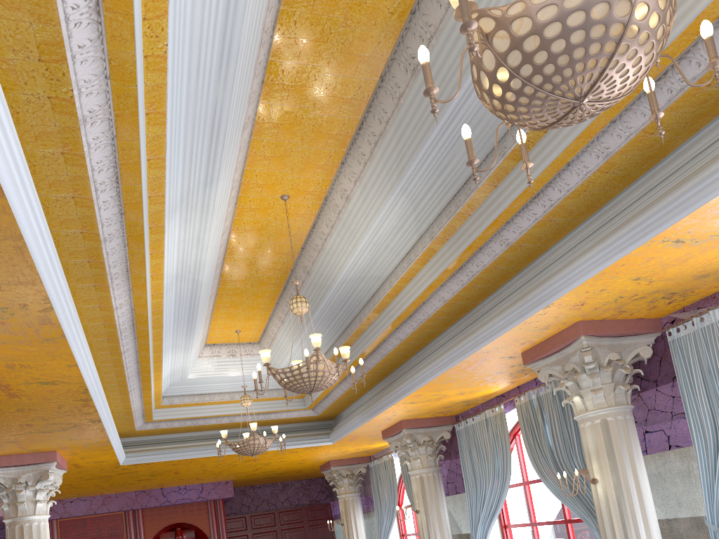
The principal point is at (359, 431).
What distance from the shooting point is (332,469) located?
1502cm

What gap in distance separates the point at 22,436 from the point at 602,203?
6979mm

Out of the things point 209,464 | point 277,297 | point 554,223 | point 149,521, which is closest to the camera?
point 554,223

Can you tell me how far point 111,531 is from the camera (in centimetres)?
1526

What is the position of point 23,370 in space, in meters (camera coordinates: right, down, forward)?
(-2.84, -0.52, 5.09)

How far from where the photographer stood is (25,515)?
28.3ft

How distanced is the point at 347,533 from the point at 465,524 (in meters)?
4.83

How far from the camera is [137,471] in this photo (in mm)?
12005

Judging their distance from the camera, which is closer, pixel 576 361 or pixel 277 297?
pixel 576 361

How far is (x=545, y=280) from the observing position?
531cm

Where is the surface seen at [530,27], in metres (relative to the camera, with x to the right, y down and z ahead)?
(0.54, -1.29, 1.91)

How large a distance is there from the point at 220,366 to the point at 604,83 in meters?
9.00

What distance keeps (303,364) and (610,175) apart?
2.90m

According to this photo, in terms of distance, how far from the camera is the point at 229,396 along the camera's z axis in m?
10.9

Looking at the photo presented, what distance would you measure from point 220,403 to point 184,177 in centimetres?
649

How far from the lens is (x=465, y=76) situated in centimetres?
413

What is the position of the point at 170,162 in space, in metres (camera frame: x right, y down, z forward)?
(-1.37, -1.96, 4.37)

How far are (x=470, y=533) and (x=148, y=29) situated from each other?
363 inches

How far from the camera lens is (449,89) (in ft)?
14.1

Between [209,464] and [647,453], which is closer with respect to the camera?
[647,453]

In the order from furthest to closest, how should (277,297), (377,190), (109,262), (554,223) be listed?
(277,297) → (377,190) → (554,223) → (109,262)

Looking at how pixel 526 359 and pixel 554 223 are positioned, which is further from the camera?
pixel 526 359

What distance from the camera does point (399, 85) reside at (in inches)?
181
